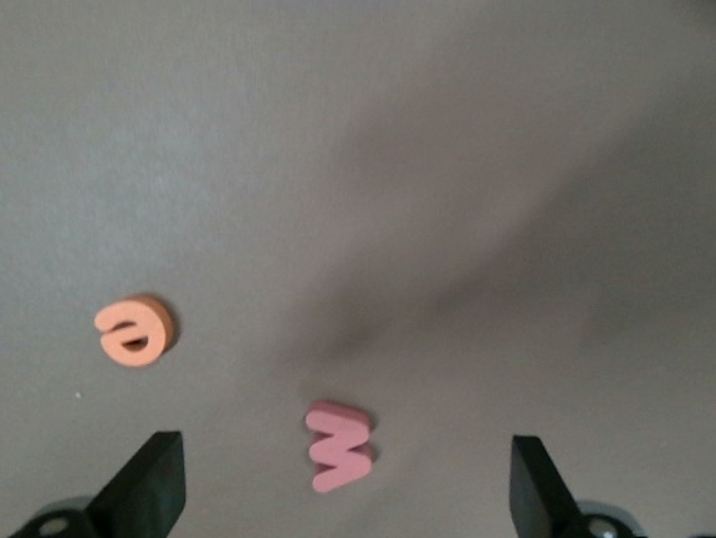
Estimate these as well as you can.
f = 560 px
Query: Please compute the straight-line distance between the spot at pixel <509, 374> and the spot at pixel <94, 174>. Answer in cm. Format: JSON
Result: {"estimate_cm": 17.4}
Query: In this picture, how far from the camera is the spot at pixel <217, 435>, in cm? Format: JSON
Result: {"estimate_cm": 22.9}
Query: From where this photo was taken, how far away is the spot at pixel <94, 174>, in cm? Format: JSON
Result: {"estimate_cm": 20.6}
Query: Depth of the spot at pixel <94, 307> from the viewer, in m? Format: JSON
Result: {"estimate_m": 0.218}
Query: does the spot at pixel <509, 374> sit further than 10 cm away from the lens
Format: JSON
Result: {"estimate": true}
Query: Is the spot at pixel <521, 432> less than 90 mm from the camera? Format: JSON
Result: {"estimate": false}
